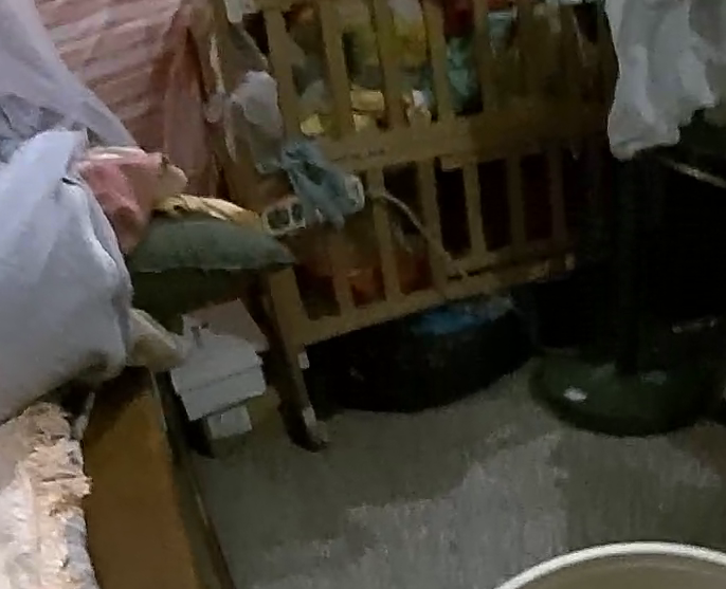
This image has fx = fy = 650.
(1) The surface at (319, 7) is how far from the camera?
Solution: 101 centimetres
(2) The surface at (526, 114) is how far from the camera?
Solution: 117 centimetres
(3) The surface at (377, 268) is how far from the camera?
Solution: 119 centimetres
(4) The surface at (78, 199) is how far from the camera?
Solution: 52 centimetres
